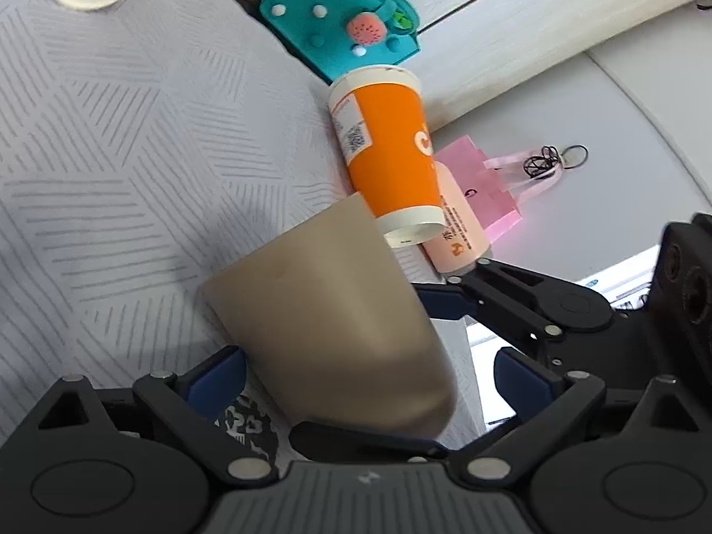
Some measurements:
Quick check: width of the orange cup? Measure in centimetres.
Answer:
The real width of the orange cup is roughly 6.9 centimeters.
